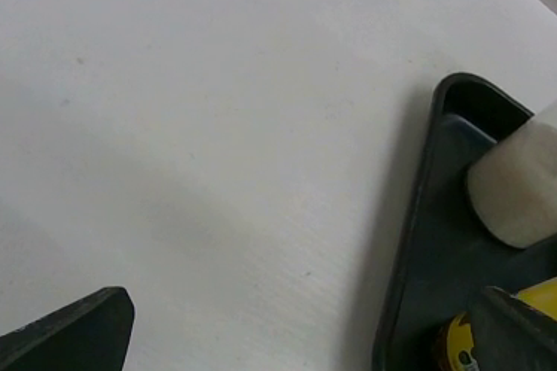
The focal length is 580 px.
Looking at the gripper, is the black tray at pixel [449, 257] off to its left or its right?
Right
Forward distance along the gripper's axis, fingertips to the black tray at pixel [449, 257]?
0.113 m
